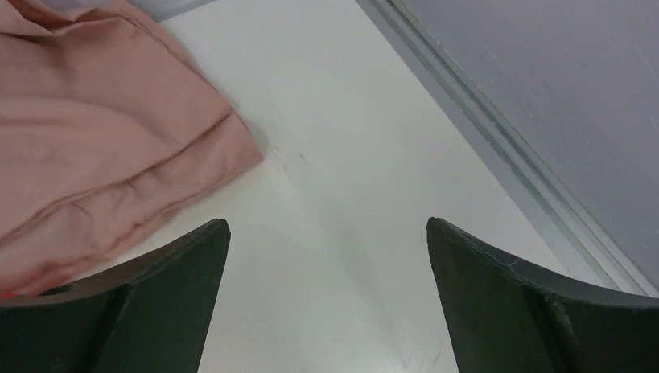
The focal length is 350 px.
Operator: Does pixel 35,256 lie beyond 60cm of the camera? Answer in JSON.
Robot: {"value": false}
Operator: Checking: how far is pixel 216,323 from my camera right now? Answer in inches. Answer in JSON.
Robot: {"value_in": 11.1}
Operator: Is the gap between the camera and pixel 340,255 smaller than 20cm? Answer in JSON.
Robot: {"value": false}
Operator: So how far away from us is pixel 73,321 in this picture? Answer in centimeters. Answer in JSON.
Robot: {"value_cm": 6.0}
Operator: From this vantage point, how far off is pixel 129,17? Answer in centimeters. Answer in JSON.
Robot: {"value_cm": 38.5}
